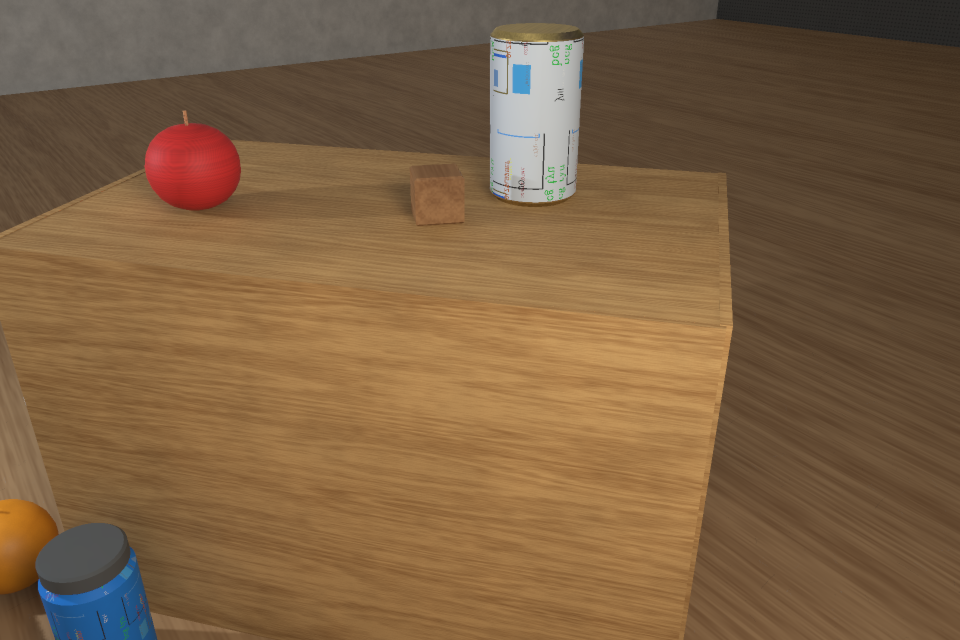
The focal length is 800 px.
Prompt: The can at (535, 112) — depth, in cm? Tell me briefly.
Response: Approximately 56.0 centimeters.

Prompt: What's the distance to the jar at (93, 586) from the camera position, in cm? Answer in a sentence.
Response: The camera is 54.4 centimeters from the jar at (93, 586).

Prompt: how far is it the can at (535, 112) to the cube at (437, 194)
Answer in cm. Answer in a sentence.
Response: It's about 9.0 centimeters.

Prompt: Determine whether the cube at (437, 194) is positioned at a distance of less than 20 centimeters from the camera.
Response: No

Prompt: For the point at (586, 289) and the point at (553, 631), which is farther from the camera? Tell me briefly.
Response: Looks like the point at (553, 631).

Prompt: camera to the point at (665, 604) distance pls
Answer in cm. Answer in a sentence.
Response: I'd say 51.2 centimeters.

